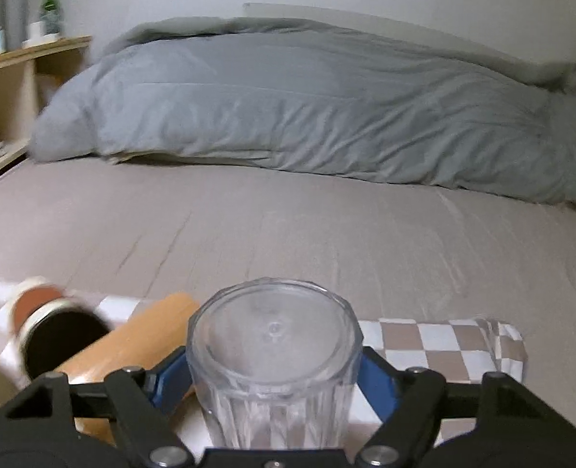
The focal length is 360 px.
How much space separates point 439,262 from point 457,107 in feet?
1.72

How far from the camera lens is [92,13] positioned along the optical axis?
95.1 cm

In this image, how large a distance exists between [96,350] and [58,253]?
378 mm

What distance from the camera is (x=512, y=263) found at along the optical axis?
0.57 m

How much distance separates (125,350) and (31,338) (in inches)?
2.92

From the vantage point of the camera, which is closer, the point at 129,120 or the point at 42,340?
the point at 42,340

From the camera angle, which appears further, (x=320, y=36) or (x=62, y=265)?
(x=320, y=36)

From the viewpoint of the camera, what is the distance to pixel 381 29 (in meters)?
0.98

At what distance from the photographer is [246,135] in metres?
0.79

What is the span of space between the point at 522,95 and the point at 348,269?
0.90m

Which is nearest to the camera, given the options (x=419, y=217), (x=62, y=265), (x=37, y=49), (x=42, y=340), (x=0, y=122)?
(x=42, y=340)

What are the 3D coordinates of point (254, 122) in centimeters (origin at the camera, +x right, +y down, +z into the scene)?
(-7.5, -25.2, 78.2)

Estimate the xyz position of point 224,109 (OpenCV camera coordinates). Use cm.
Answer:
(-14.1, -28.5, 77.6)

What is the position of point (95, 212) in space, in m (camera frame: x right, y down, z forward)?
(-0.354, -0.046, 0.598)

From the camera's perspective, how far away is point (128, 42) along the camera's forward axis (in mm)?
897

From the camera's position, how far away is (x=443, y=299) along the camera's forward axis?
0.48 m

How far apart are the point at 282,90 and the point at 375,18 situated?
19.29 inches

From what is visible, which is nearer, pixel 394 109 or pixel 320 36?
pixel 394 109

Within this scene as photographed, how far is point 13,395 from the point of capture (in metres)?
0.15

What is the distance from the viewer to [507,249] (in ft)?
1.99

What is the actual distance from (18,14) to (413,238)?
1.51 m

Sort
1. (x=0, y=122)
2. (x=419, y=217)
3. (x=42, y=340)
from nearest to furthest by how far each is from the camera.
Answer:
(x=42, y=340) → (x=419, y=217) → (x=0, y=122)

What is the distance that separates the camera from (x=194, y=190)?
27.67 inches
